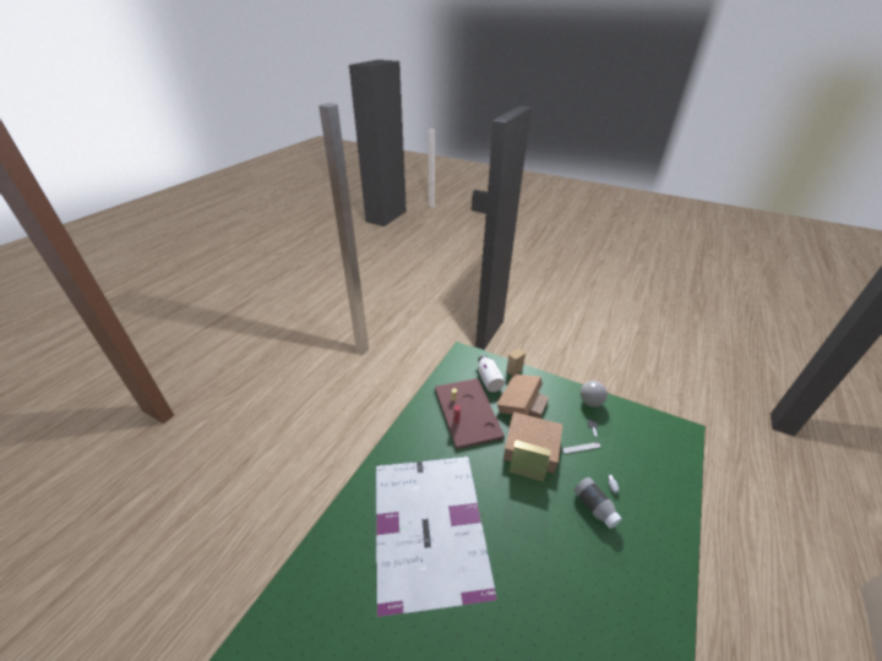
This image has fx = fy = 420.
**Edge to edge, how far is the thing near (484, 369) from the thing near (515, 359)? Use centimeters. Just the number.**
3.3

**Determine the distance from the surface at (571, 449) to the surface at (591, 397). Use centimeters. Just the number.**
15.0

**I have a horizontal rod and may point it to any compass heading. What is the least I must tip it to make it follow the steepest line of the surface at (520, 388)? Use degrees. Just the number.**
20

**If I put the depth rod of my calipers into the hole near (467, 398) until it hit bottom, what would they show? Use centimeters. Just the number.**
0.4

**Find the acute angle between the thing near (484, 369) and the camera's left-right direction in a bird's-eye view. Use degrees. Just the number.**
75

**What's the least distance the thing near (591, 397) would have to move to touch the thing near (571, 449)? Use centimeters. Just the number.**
10.0

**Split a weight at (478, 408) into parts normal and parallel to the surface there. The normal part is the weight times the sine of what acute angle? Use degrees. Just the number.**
89

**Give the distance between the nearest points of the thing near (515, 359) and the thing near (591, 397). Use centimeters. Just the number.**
16.8

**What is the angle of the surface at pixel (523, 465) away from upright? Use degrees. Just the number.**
17

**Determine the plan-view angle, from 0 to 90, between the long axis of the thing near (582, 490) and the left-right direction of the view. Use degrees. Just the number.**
62

